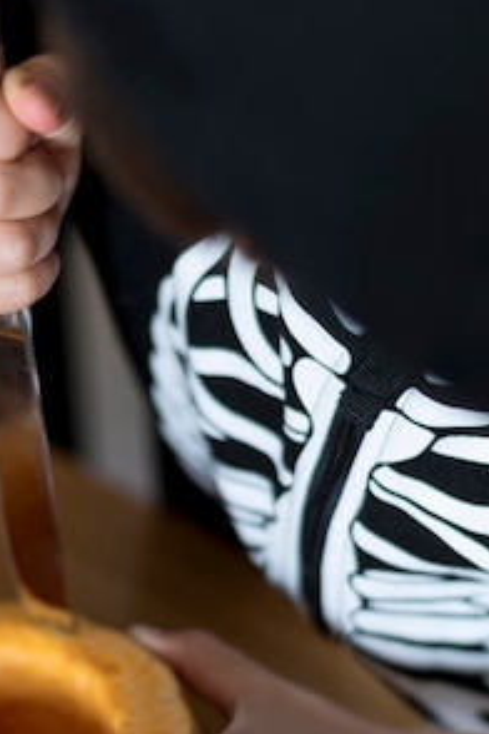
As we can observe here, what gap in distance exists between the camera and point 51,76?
1.89 feet

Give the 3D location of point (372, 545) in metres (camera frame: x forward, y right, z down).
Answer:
(0.75, 0.05, 0.07)

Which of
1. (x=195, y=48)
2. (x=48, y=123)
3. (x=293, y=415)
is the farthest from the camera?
(x=293, y=415)

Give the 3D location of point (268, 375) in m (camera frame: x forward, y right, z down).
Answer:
(0.75, 0.01, 0.00)

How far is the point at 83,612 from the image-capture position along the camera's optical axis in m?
0.85

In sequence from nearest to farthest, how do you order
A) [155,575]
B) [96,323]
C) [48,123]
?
[48,123] < [155,575] < [96,323]

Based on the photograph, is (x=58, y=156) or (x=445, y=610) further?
(x=445, y=610)

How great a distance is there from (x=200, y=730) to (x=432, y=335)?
28cm

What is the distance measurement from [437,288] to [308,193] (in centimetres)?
3

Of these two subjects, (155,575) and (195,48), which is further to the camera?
(155,575)

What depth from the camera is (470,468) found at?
704 mm

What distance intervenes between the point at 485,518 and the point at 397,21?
0.35 meters

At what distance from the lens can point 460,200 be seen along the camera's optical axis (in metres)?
0.40

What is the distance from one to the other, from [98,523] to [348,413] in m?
0.22

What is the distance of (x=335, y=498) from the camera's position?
75 centimetres

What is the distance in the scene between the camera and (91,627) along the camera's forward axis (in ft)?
2.25

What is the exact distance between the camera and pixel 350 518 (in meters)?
0.75

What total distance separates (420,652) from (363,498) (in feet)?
0.30

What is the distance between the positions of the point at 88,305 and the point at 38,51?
0.89m

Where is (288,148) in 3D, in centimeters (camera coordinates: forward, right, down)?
(39, 1, -4)

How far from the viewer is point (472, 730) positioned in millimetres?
811

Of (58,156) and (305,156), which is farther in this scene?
(58,156)

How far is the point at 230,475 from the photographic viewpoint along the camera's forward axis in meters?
0.81
